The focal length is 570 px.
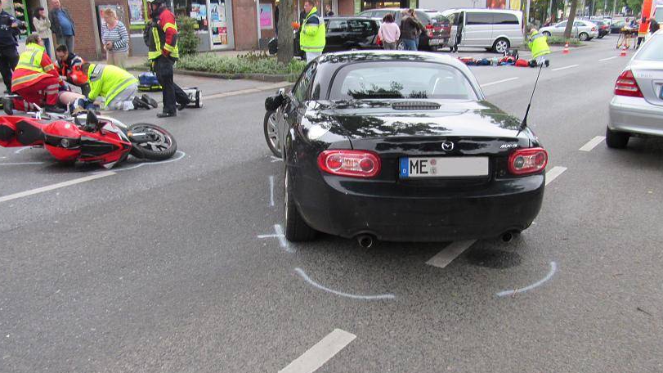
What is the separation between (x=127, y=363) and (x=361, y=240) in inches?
60.5

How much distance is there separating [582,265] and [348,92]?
7.03 feet

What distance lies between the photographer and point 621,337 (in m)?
3.12

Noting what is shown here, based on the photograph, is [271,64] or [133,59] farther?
[133,59]

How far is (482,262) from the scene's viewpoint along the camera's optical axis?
404 centimetres

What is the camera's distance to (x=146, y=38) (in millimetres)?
9823

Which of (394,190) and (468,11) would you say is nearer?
(394,190)

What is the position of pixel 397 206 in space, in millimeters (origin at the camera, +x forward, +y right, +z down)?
(3459, 398, 121)

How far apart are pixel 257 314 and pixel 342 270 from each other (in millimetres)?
791

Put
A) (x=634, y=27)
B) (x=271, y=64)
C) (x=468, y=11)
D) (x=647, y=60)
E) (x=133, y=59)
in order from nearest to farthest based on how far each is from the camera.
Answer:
(x=647, y=60)
(x=271, y=64)
(x=133, y=59)
(x=468, y=11)
(x=634, y=27)

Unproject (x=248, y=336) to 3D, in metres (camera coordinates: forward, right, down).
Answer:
(3.08, -0.45, 0.81)

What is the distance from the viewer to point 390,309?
11.1ft

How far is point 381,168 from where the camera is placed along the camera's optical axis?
137 inches

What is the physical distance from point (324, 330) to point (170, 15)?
26.1ft

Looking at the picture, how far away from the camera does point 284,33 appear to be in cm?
1625

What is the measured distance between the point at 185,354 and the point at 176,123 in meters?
6.99

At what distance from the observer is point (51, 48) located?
1663 centimetres

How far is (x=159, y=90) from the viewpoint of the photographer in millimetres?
13040

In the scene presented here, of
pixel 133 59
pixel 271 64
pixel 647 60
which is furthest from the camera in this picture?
pixel 133 59

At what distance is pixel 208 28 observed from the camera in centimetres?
2542

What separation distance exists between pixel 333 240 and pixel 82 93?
706 cm

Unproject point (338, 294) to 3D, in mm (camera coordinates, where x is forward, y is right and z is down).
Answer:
(3554, 41, 673)

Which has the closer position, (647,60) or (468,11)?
(647,60)
